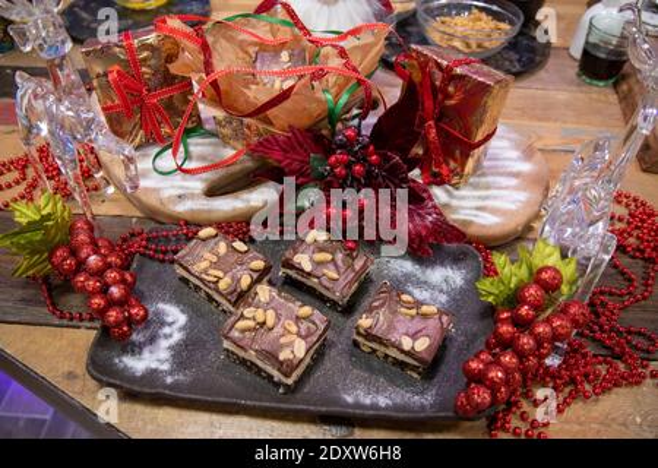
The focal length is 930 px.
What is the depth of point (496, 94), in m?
0.751
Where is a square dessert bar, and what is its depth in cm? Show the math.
Location: (275, 335)
Edge pixels: (231, 318), (316, 351)
Span in the image = √((316 − 231)² + (351 − 318)²) = 91 px
True span ≈ 6.8 cm
Depth = focal length × true span / span in the image = 930 × 6.8 / 91 = 69.5 cm
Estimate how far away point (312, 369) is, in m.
0.710
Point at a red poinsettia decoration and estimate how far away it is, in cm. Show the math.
Location: (363, 174)
Edge pixels: (272, 135), (465, 237)
Span in the image = √((465 − 272)² + (237 − 135)²) = 218 px
True span ≈ 18.0 cm
Depth = focal length × true span / span in the image = 930 × 18.0 / 218 = 76.8 cm
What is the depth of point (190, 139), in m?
0.842
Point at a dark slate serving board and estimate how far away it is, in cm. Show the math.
Location: (334, 370)
Edge pixels: (88, 359), (489, 332)
Span in the image = √((489 − 88)² + (359 − 332)²) = 402 px
True span ≈ 30.7 cm
Depth = focal length × true span / span in the image = 930 × 30.7 / 402 = 71.0 cm
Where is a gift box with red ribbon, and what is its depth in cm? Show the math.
Location: (454, 110)
Edge pixels: (449, 50), (458, 185)
Span in the image = √((458 − 449)² + (185 − 50)²) = 135 px
True span ≈ 11.2 cm
Depth = focal length × true span / span in the image = 930 × 11.2 / 135 = 77.2 cm
